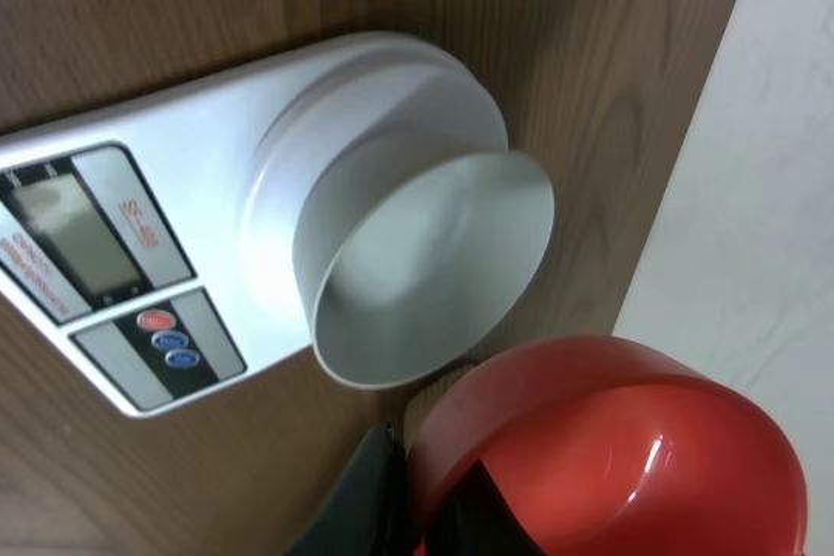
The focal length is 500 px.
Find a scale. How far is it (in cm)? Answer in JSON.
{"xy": [278, 209], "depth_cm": 19.6}
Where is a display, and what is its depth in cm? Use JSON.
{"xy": [62, 216], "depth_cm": 17.2}
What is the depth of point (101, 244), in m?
0.184
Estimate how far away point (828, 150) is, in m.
0.347
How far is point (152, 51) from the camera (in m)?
0.173
